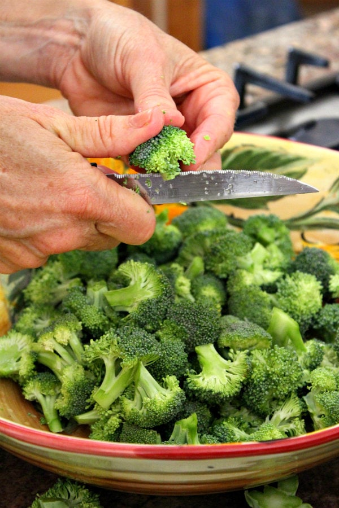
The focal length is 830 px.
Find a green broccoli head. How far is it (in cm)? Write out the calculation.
Pixel: (271, 378)
Edge pixels: (253, 410), (288, 349)
Size in pixels = √((288 − 253)² + (410 − 349)²) = 70 px
Real size ≈ 4.1 cm
Distance from the camera = focal length × real size ÷ size in pixels = 830 × 4.1 ÷ 70 = 48.6 cm
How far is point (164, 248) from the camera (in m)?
0.591
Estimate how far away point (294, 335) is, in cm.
50.6
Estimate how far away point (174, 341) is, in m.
0.492
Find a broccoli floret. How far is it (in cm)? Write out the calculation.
Pixel: (119, 359)
Edge pixels: (92, 398), (142, 329)
Size in pixels = √((142 − 92)² + (398 − 329)²) = 85 px
Real size ≈ 4.9 cm
Distance from the camera = focal length × real size ÷ size in pixels = 830 × 4.9 ÷ 85 = 47.8 cm
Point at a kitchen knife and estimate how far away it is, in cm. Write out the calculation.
Pixel: (209, 184)
Edge pixels: (109, 178), (314, 188)
Size in pixels = √((314 − 109)² + (188 − 178)²) = 205 px
Real size ≈ 11.9 cm
Distance from the camera = focal length × real size ÷ size in pixels = 830 × 11.9 ÷ 205 = 48.2 cm
